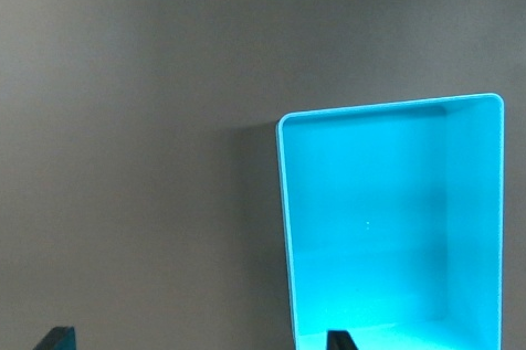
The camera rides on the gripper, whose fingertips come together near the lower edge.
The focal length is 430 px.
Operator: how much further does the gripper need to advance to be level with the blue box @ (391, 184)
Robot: approx. 0.386 m
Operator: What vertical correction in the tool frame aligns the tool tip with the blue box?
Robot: up 0.014 m
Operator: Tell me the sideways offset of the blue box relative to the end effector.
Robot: right 0.217 m
